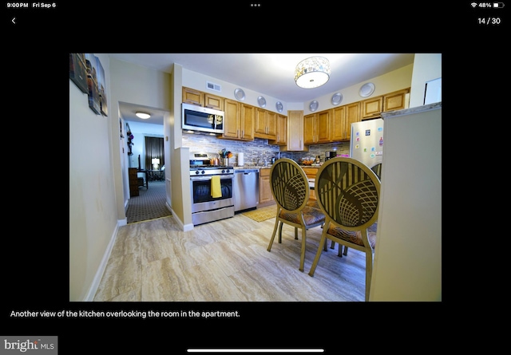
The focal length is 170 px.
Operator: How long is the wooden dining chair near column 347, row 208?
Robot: About 872 mm.
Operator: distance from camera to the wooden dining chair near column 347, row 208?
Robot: About 1068 mm.
